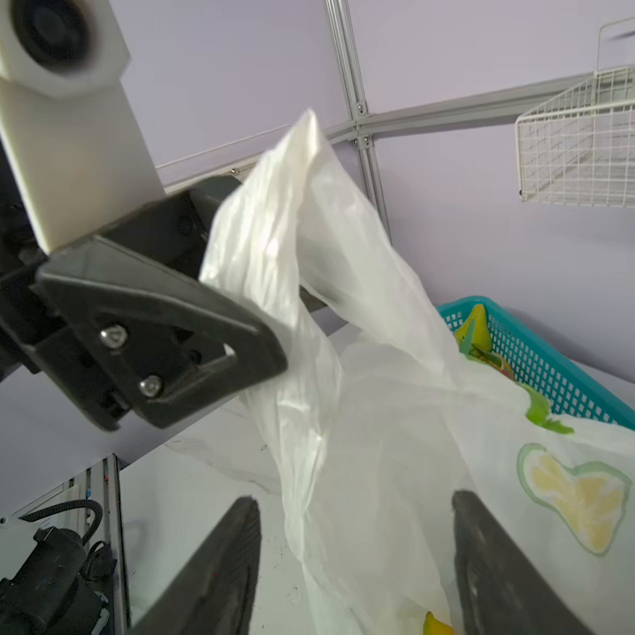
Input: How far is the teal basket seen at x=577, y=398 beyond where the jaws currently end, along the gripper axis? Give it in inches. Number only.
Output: 11.0
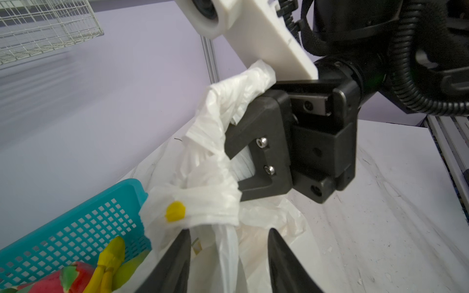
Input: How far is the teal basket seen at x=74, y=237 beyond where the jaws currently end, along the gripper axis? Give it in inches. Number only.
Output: 5.1
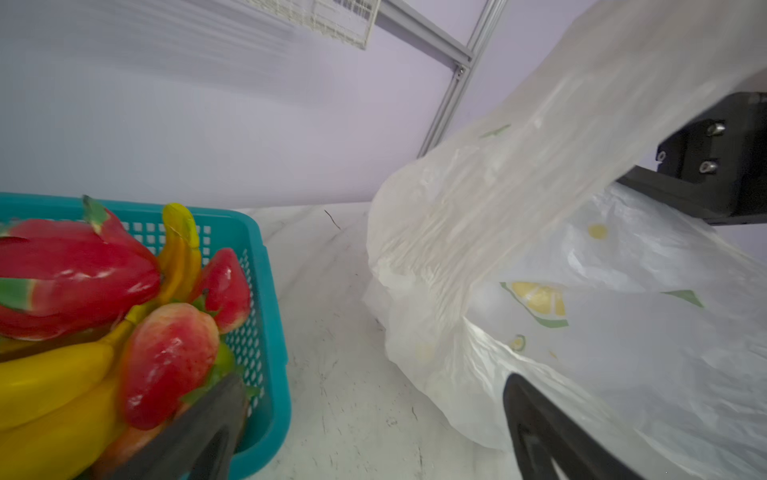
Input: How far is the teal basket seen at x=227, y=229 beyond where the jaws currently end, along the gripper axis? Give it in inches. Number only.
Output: 9.6
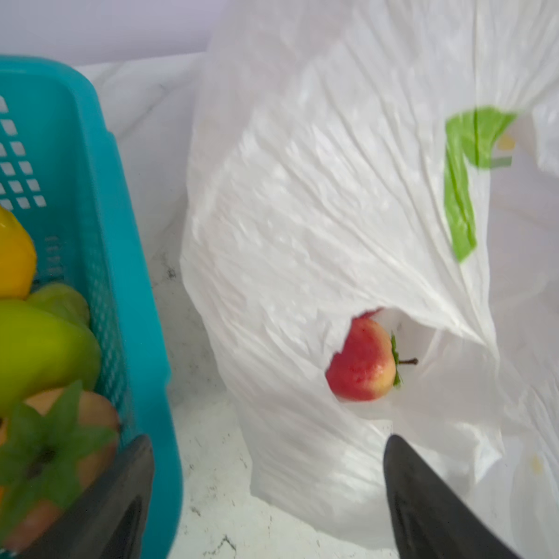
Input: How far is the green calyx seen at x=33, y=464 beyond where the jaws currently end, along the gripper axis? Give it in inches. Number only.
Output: 0.6
